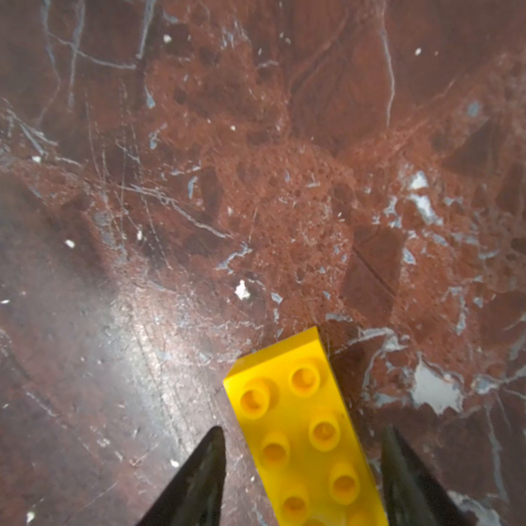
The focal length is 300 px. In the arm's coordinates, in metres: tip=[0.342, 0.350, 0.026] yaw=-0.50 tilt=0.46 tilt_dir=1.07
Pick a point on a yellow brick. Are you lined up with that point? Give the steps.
Yellow brick: pixel (282, 391)
Spot straight below the gripper: (303, 439)
Offset right in the picture ≈ -0.007 m
Offset up in the picture ≈ 0.015 m
Picture right, in the arm's axes = (cos(yaw), sin(yaw)) = (cos(-0.50), sin(-0.50)) = (0.878, -0.479)
Picture up, in the arm's axes = (-sin(yaw), cos(yaw)) = (0.479, 0.878)
Move = offset right × picture right + offset up × picture up = -0.007 × (0.878, -0.479) + 0.015 × (0.479, 0.878) = (0.001, 0.017) m
Goal = tip + move = (0.342, 0.350) + (0.001, 0.017) = (0.343, 0.367) m
Distance to move = √(0.001² + 0.017²) = 0.017 m
Lined up (within 0.02 m)? 0.017 < 0.02, so yes
